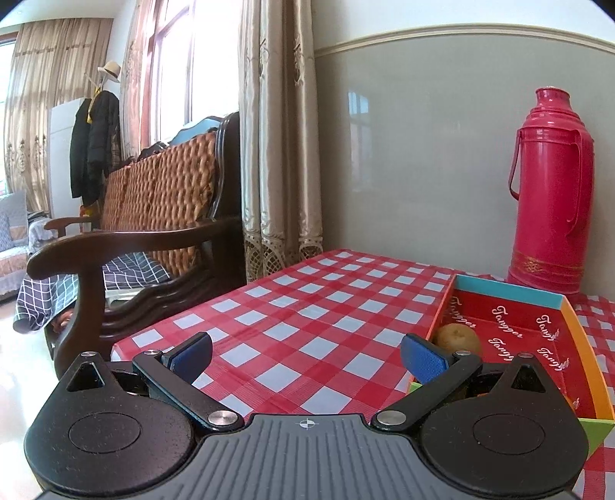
(1) Could you estimate how far the brownish fruit at x=457, y=339 is from the camera (m)?
Solution: 0.216 m
(2) Could you estimate how far the red cardboard box at x=522, y=330 is from the camera (m)?
Solution: 0.297 m
(3) Could you estimate how far the table at x=307, y=307 is from the camera (m)?
Solution: 0.397 m
(4) Could you estimate how far the wooden armchair at x=146, y=239 is from the camera (m)?
Solution: 0.565 m
